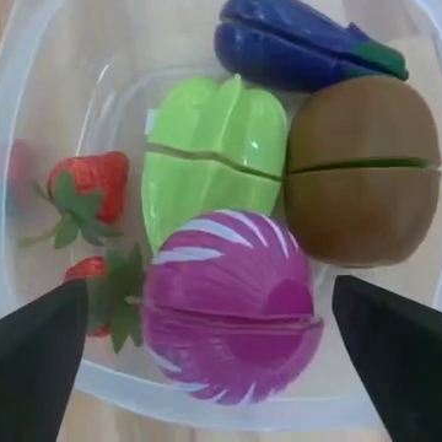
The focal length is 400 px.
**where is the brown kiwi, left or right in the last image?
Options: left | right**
right

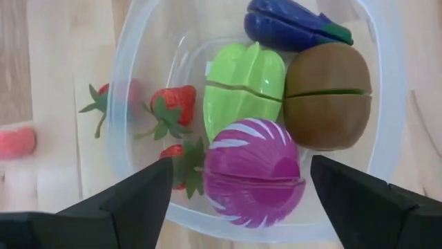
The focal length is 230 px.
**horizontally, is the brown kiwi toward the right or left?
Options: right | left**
right

